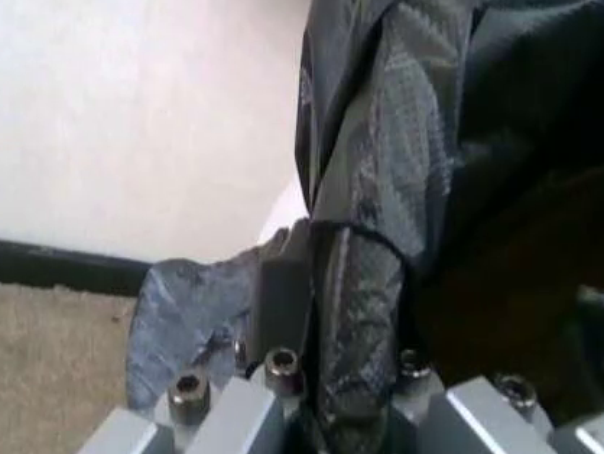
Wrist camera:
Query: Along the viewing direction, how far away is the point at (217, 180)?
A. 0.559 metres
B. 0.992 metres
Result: A
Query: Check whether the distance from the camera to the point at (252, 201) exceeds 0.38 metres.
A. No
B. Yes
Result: B
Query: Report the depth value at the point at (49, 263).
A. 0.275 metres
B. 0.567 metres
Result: B
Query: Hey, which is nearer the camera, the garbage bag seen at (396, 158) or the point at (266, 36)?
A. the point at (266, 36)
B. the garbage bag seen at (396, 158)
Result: B
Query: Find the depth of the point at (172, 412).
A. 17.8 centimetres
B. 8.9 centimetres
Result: B
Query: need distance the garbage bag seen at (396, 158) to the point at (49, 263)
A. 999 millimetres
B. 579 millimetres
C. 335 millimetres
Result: B
